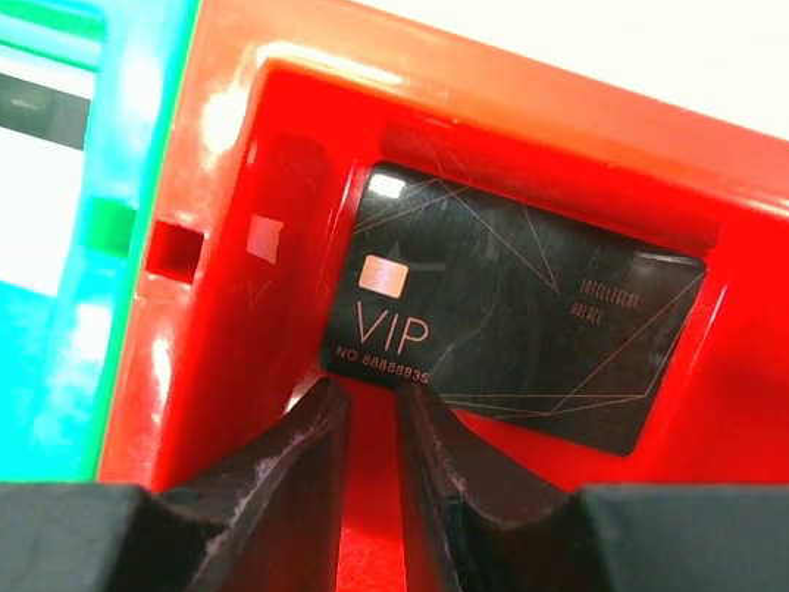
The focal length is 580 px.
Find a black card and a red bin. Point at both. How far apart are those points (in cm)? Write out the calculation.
Black card: at (512, 328), depth ≈ 14.5 cm
Red bin: at (769, 344), depth ≈ 13.2 cm
Gap across the image ≈ 5.7 cm
Depth gap = 14.5 - 13.2 = 1.3 cm
Distance = √(gap across the image² + depth gap²) = √(5.7² + 1.3²) = 5.8 cm
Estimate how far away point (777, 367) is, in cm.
12.9
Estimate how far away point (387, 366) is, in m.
0.146
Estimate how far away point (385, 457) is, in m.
0.151
